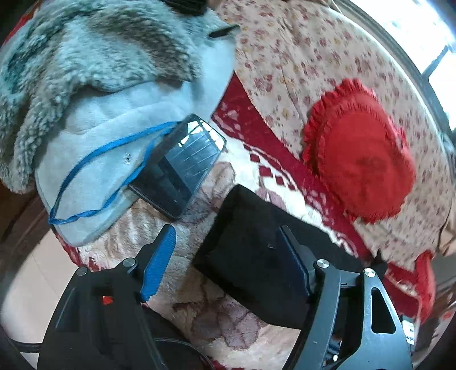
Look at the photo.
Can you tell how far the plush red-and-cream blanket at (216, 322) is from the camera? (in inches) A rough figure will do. 6 inches.
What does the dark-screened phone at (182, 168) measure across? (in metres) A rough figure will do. 0.08 metres.
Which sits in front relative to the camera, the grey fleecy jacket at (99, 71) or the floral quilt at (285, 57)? The grey fleecy jacket.
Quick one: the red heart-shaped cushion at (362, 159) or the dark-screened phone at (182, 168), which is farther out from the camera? The red heart-shaped cushion.
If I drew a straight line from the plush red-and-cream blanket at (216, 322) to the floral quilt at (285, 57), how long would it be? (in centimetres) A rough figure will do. 66 centimetres.
